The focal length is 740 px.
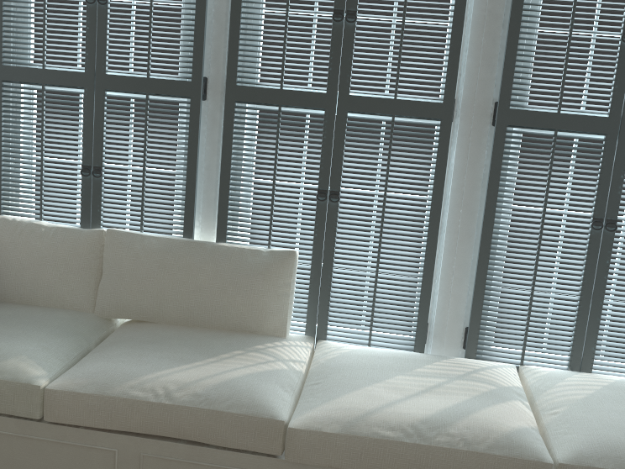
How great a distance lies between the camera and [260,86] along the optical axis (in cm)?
288

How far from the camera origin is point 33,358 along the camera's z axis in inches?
97.0

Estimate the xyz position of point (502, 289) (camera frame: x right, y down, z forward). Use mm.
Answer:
(725, 209, 2871)

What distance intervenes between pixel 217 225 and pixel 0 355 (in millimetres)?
932

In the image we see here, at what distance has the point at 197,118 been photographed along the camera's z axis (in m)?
2.87

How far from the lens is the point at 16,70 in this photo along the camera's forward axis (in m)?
2.92

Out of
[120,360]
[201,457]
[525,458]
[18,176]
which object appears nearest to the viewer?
[525,458]

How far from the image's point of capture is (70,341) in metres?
2.66

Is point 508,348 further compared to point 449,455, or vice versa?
point 508,348

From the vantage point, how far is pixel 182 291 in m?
2.86

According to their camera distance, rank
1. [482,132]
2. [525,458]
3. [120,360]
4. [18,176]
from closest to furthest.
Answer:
[525,458]
[120,360]
[482,132]
[18,176]

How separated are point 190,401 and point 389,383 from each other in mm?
673

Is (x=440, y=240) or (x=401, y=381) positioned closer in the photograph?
(x=401, y=381)

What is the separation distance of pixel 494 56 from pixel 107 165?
155 centimetres

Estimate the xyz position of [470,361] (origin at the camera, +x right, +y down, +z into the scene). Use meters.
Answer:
(0.58, 0.47, 2.79)

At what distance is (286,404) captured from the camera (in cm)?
236

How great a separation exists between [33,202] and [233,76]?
3.25 ft

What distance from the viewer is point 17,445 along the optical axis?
2402 mm

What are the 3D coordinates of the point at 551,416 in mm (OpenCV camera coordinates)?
(778, 592, 2467)

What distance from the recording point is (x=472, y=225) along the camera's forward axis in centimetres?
288

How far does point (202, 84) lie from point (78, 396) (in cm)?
124

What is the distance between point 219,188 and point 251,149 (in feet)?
0.66

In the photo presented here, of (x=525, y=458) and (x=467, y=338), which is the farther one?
(x=467, y=338)
